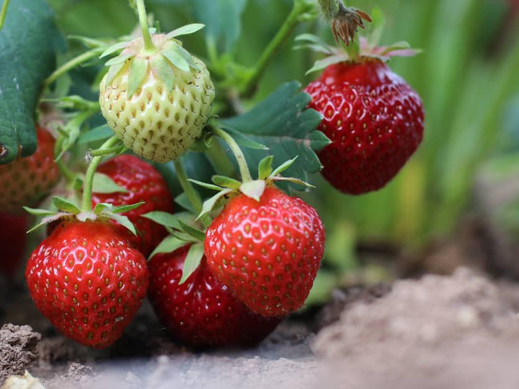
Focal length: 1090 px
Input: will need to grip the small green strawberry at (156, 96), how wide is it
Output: 2.8cm.
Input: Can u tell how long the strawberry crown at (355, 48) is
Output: 3.1cm.
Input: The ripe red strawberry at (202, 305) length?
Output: 3.2cm.
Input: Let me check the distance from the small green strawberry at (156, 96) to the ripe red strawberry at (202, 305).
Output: 5.5cm.
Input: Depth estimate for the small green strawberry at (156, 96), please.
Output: 23.9cm.
